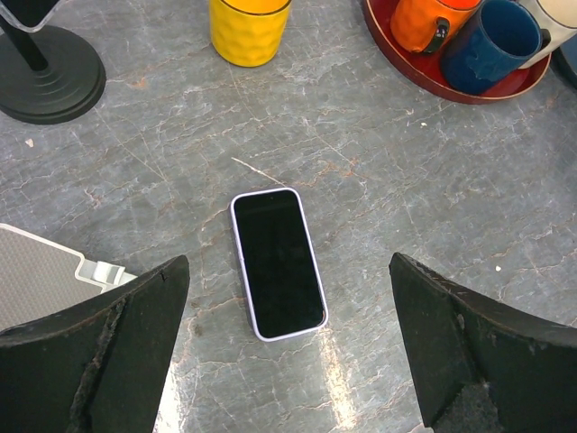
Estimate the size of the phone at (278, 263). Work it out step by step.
Real span ≈ 14.9 cm
Edge pixels: (263, 191), (293, 335)
Apparent span = √((293 − 263)² + (335 − 191)²) = 147 px
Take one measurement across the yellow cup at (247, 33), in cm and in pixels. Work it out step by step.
Real span ≈ 8.1 cm
Edge pixels: (211, 33), (282, 33)
Apparent span = 282 − 211 = 71 px
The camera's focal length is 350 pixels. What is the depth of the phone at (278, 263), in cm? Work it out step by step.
Distance = focal length × real span / apparent span = 350 × 14.9 / 147 = 35.5 cm
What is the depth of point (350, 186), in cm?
41.4
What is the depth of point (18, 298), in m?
0.226
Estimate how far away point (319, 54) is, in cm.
45.7
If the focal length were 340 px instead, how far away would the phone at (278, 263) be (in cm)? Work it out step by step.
Distance = focal length × real span / apparent span = 340 × 14.9 / 147 = 34.5 cm
